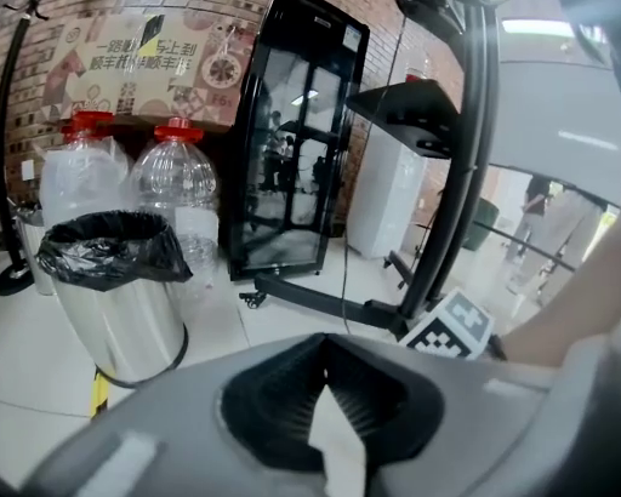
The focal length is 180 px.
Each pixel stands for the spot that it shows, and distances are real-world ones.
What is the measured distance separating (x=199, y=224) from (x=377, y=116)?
55.2 cm

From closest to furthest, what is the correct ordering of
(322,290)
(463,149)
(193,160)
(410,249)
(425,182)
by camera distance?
(463,149) → (193,160) → (322,290) → (410,249) → (425,182)

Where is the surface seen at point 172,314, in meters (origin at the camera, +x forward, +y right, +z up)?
(0.317, -0.284, -0.137)

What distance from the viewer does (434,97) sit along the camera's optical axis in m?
0.23

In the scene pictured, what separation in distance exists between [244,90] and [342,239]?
1067 mm

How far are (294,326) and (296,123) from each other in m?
0.60

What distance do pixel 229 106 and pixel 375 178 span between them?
0.82 metres

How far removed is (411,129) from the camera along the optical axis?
1.246ft

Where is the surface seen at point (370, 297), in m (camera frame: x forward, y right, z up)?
(0.712, 0.244, -0.202)

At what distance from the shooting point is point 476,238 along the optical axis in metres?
1.77

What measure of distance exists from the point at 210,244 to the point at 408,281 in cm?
76.1

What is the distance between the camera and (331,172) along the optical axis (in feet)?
2.00

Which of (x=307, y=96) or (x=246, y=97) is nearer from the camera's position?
(x=246, y=97)

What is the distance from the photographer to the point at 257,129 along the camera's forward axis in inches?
17.45

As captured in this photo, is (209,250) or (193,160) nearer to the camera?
(193,160)

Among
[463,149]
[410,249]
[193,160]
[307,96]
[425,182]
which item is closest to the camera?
[463,149]

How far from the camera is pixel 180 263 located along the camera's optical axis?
0.912 ft

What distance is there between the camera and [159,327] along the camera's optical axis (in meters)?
0.27

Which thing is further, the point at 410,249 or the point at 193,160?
the point at 410,249

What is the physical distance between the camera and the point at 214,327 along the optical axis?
43.2cm

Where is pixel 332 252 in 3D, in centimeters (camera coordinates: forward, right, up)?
(106.0, 13.1, -2.5)

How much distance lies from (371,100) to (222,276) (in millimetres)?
706

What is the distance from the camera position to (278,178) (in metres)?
0.54
